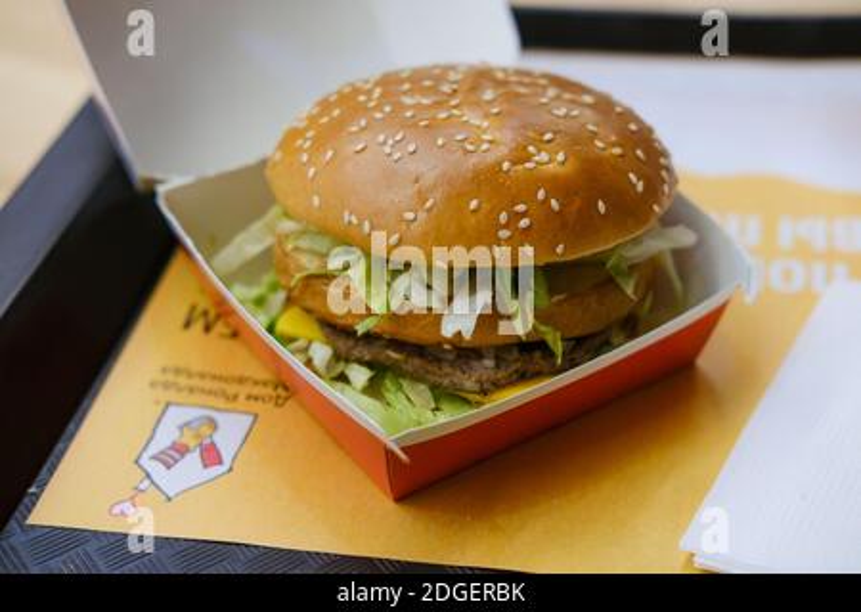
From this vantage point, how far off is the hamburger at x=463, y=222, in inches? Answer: approx. 12.5 in
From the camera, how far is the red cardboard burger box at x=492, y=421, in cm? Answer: approx. 32.2 cm
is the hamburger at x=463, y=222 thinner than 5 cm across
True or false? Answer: false
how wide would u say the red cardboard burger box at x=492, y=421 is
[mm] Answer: approx. 122 mm
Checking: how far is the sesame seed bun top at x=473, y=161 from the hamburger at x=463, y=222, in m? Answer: approx. 0.016 m
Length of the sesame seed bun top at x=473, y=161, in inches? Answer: approx. 3.9 in
